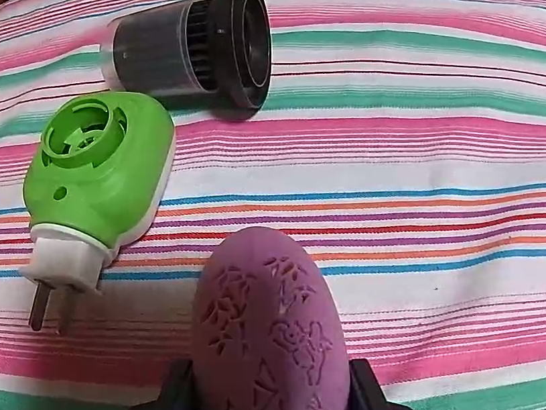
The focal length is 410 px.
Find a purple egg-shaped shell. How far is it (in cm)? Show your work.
Location: (266, 343)
Edge pixels: (193, 361), (343, 340)
Size in the image = sqrt((343 - 193)**2 + (361 - 340)**2) = 151 px
Actual size ~ 4.2 cm
Depth = focal length * actual size / size in the image = 410 * 4.2 / 151 = 11.4 cm
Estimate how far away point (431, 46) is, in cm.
18.6
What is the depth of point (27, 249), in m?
0.150
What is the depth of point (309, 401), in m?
0.100
